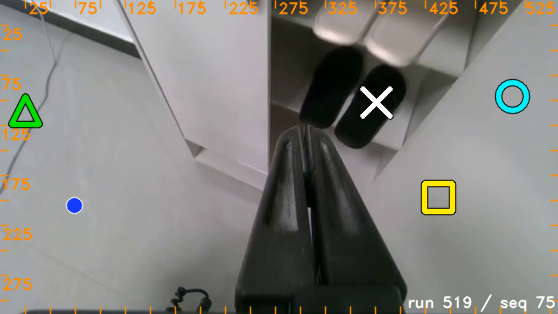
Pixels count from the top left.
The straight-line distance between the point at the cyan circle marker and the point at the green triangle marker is 1466 mm.
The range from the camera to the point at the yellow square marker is 452 mm.
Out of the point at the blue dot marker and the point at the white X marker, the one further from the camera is the point at the blue dot marker.
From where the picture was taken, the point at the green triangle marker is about 1158 mm away.
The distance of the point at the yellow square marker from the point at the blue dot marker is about 1083 mm.
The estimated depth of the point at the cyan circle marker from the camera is 309 mm.
